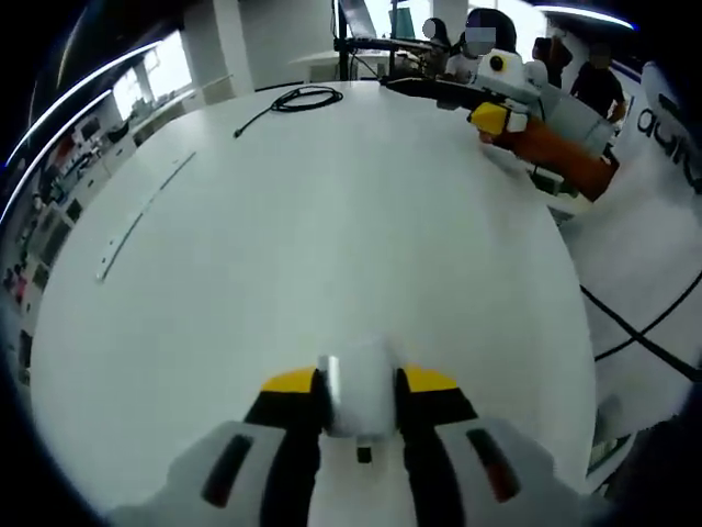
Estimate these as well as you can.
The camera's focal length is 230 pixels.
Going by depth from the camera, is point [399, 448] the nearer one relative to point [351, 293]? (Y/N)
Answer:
Y
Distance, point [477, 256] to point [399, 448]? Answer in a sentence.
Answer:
The distance is about 5.9 inches.
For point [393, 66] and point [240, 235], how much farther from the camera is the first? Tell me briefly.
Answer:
Around 37.2 inches, I think.
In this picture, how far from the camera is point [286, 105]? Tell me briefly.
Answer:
Close to 15.2 inches.
